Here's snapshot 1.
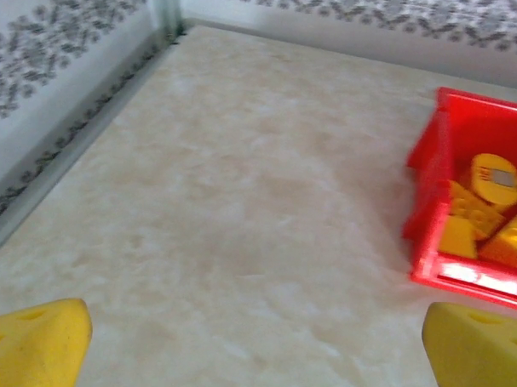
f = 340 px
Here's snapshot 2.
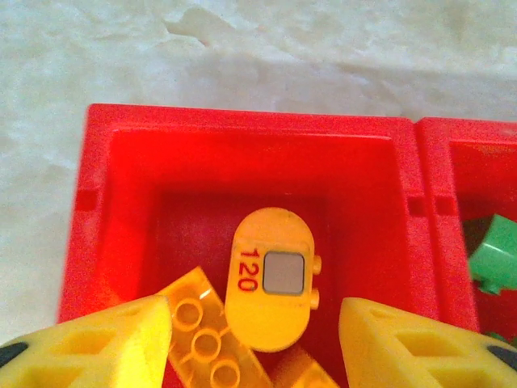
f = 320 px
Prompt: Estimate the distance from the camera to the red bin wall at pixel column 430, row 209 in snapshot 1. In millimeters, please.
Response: approx. 268 mm

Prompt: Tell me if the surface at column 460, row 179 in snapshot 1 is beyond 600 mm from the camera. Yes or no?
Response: no

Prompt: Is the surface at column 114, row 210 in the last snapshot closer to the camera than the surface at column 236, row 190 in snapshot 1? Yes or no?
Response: yes

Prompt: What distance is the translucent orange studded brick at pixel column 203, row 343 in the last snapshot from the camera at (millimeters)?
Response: approx. 145 mm

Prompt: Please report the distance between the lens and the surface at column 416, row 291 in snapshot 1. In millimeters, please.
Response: approx. 279 mm

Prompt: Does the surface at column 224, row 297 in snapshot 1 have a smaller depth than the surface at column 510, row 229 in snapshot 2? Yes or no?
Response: no

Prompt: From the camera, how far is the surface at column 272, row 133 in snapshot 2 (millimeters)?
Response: approx. 115 mm

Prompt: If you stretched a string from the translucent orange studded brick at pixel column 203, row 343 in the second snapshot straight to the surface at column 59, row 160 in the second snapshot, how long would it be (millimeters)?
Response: approx. 133 mm

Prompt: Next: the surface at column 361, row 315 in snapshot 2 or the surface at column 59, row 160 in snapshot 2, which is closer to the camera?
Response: the surface at column 361, row 315 in snapshot 2

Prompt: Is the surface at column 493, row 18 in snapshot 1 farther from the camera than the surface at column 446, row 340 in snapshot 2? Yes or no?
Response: yes

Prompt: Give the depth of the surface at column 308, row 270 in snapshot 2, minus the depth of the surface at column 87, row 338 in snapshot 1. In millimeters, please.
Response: 54 mm

